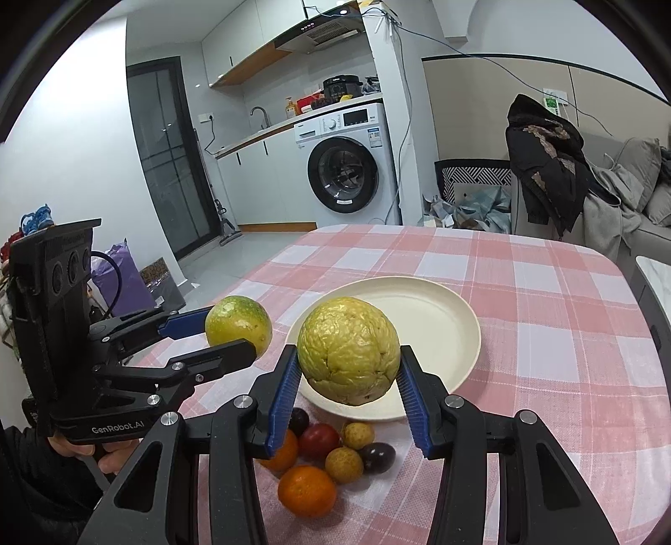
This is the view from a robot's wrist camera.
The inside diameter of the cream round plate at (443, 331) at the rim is 181 millimetres.
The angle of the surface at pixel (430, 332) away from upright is 88°.
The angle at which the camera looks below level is 28°.
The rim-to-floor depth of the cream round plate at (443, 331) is 23 millimetres.
